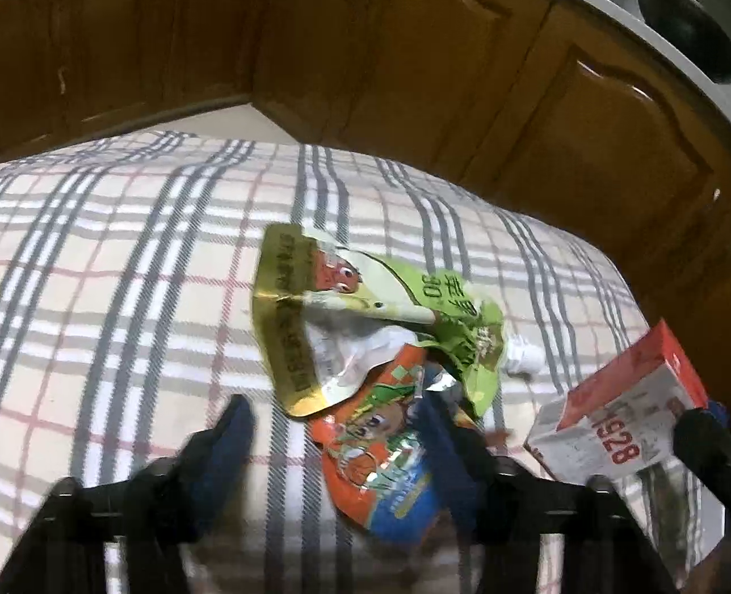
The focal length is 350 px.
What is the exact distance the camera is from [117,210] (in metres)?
0.15

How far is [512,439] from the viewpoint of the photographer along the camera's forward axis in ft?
0.49

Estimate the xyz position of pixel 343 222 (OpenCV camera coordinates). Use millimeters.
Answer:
(-12, -41, 191)

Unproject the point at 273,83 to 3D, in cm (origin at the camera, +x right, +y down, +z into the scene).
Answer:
(-29.5, -73.9, 101.2)

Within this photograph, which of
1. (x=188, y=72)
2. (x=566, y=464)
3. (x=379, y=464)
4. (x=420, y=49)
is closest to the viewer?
(x=379, y=464)

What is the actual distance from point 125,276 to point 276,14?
115.9cm

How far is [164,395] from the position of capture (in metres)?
0.11

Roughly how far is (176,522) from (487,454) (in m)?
0.08

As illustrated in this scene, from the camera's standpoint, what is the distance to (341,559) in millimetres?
99

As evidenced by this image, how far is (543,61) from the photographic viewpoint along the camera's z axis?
0.47 m

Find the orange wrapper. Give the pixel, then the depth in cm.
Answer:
(382, 475), 10.1 cm

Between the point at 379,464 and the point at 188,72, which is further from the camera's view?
the point at 188,72

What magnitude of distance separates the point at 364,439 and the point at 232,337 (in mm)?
67

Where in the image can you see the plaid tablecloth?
(65,289)

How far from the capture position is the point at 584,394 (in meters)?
0.14

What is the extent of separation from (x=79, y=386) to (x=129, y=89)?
1154mm

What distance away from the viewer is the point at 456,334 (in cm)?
14.1

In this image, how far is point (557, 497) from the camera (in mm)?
64

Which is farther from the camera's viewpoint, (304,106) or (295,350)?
(304,106)
